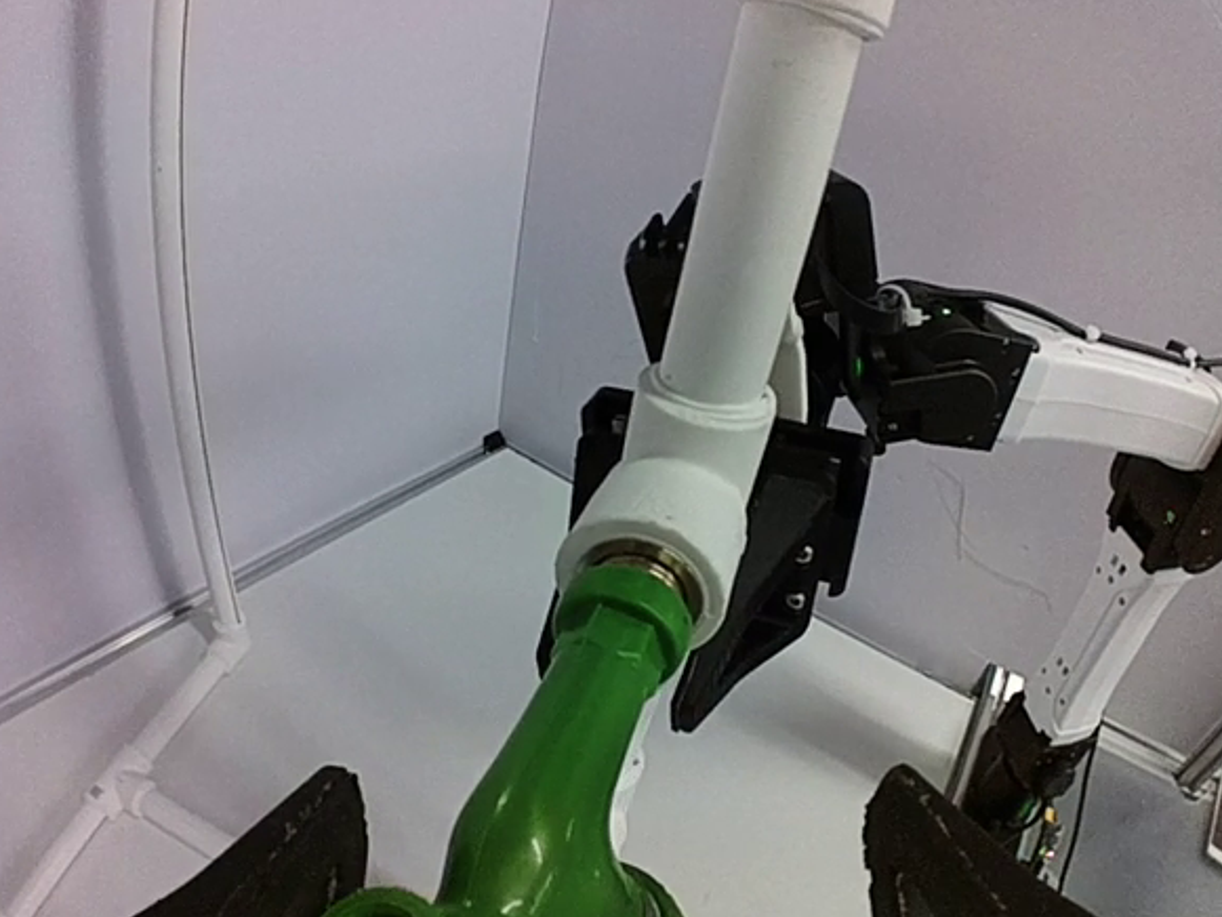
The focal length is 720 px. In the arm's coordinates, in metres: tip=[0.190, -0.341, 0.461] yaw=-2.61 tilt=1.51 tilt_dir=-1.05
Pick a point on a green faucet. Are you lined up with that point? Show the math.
Green faucet: pixel (566, 768)
Where the gripper would land if it went straight down: (614, 834)
Offset right in the picture ~ -0.009 m
Offset up in the picture ~ 0.009 m
Picture right, in the arm's axes = (cos(yaw), sin(yaw)) = (cos(-2.61), sin(-2.61)) = (-0.862, -0.507)
Picture up, in the arm's axes = (-sin(yaw), cos(yaw)) = (0.507, -0.862)
Move = offset right * picture right + offset up * picture up = -0.009 * (-0.862, -0.507) + 0.009 * (0.507, -0.862) = (0.012, -0.003) m
Goal = tip + move = (0.190, -0.341) + (0.012, -0.003) = (0.202, -0.344) m
Distance to move = sqrt(0.012**2 + (-0.003)**2) = 0.012 m
Lined up (within 0.02 m)? 0.012 < 0.02, so yes
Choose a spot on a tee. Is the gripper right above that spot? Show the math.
Tee: pixel (671, 503)
Where the gripper would land if it went straight down: (614, 834)
Offset right in the picture ~ 0.009 m
Offset up in the picture ~ 0.068 m
Picture right, in the arm's axes = (cos(yaw), sin(yaw)) = (cos(-2.61), sin(-2.61)) = (-0.862, -0.507)
Picture up, in the arm's axes = (-sin(yaw), cos(yaw)) = (0.507, -0.862)
Move = offset right * picture right + offset up * picture up = 0.009 * (-0.862, -0.507) + 0.068 * (0.507, -0.862) = (0.027, -0.063) m
Goal = tip + move = (0.190, -0.341) + (0.027, -0.063) = (0.217, -0.404) m
Distance to move = sqrt(0.027**2 + (-0.063)**2) = 0.069 m
Lined up (within 0.02 m)? 0.069 >= 0.02, so no
